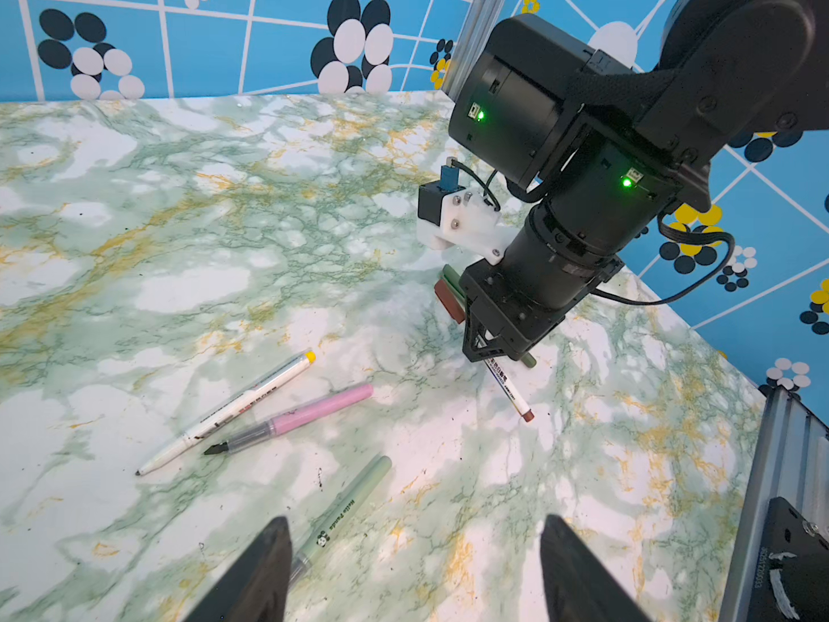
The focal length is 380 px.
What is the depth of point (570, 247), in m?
0.229
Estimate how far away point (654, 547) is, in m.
0.325
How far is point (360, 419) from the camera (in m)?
0.296
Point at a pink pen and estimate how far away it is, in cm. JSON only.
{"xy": [339, 400], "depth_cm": 29.0}
